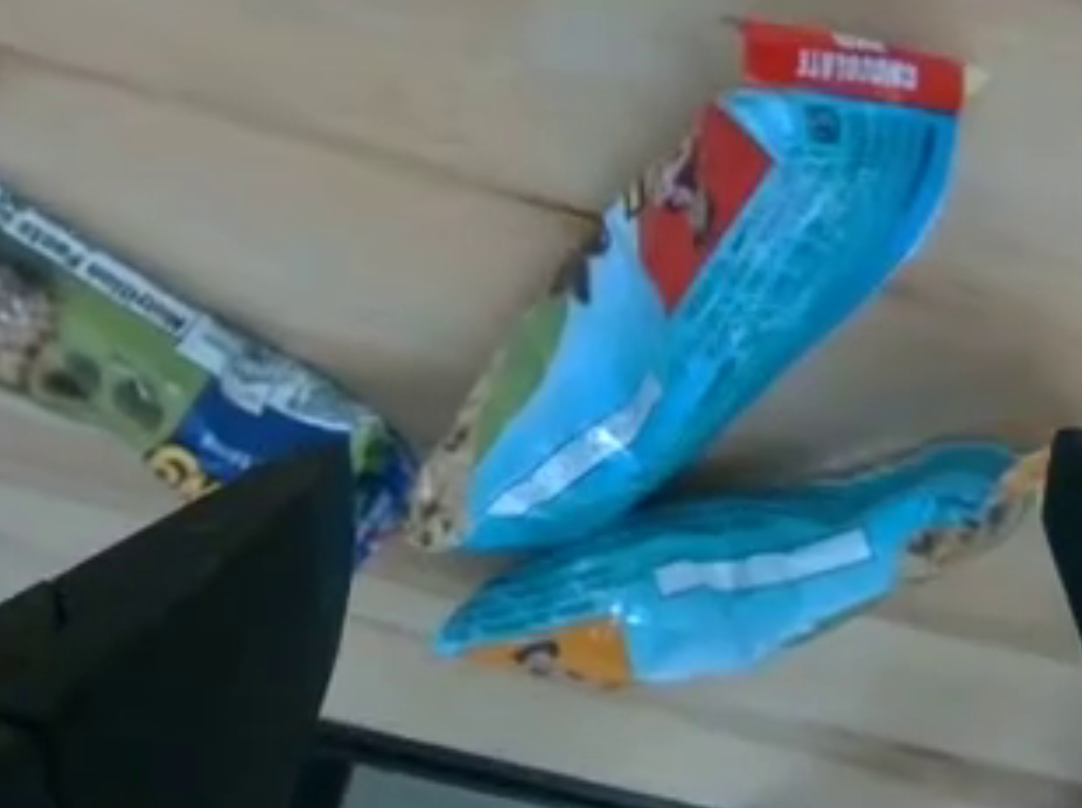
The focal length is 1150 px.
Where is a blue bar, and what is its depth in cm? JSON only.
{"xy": [733, 564], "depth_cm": 18.8}
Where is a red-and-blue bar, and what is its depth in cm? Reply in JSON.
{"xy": [716, 306], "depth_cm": 15.0}
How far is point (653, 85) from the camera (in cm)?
15.9
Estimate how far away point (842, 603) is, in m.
0.186
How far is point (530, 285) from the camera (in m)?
0.187
